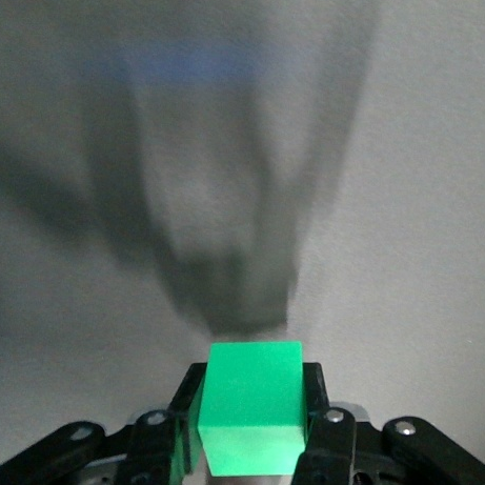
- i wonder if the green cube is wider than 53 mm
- no
